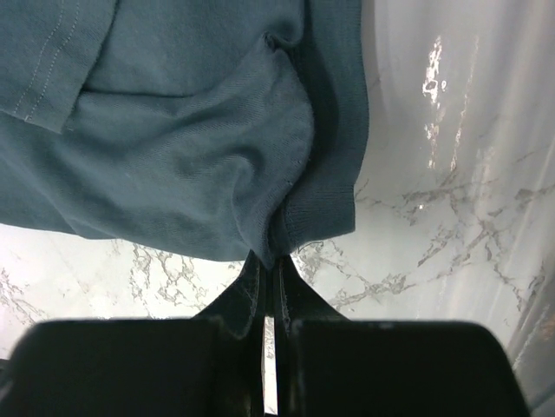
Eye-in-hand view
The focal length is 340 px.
The cloth at (x=191, y=156) is how far from the camera? Answer in a sentence.

Measured from the camera, the cloth at (x=191, y=156) is 15 centimetres away.

How far is the cloth at (x=191, y=156) from the spot at pixel (x=253, y=283)? Answer in a sentence.

The 3D distance between the cloth at (x=191, y=156) and the spot at pixel (x=253, y=283) comes to 8 centimetres.

Quick sanity check: the spot at pixel (x=253, y=283) more than 20 centimetres out from the camera?

no

the depth at the spot at pixel (x=196, y=254)? Answer in a sentence.

From where the picture was taken, the spot at pixel (x=196, y=254) is about 19 centimetres away.

Please report how much more distance separates the camera from the spot at pixel (x=171, y=281) than from the spot at pixel (x=414, y=168). Answer in a sentence.

Behind the spot at pixel (x=414, y=168), at a greater camera distance, sits the spot at pixel (x=171, y=281), by 9 centimetres.

